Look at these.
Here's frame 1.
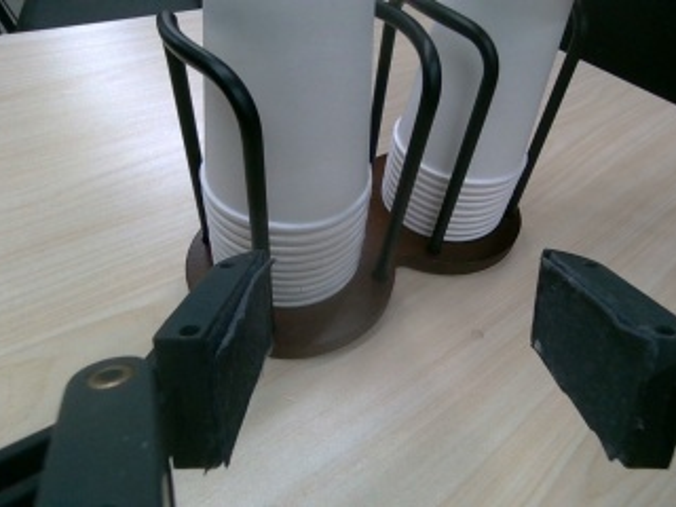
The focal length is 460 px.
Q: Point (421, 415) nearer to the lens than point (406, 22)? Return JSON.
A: {"answer": false}
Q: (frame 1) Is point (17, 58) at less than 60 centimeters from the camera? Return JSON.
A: {"answer": true}
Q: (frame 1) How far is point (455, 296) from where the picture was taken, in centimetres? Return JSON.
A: {"answer_cm": 24.8}
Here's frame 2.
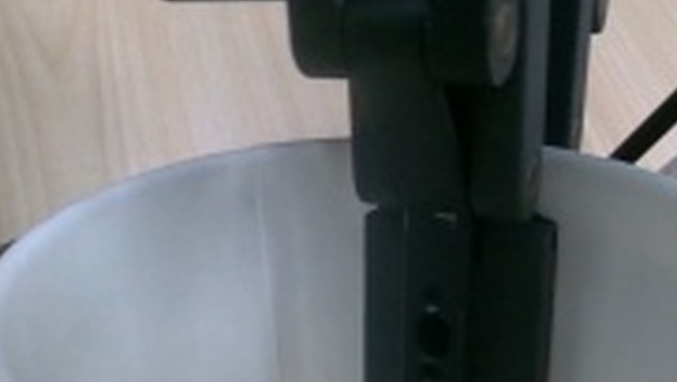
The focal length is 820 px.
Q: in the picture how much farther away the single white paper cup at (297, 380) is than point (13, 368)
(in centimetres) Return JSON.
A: {"answer_cm": 3.5}
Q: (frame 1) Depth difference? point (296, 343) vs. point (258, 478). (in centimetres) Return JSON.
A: {"answer_cm": 3.1}
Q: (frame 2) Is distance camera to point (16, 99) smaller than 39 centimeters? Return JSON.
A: {"answer": true}
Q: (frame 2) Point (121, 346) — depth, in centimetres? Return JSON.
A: {"answer_cm": 8.4}
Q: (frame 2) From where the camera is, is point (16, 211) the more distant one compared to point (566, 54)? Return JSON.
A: {"answer": true}
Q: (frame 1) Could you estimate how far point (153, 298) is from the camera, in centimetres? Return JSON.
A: {"answer_cm": 23.1}
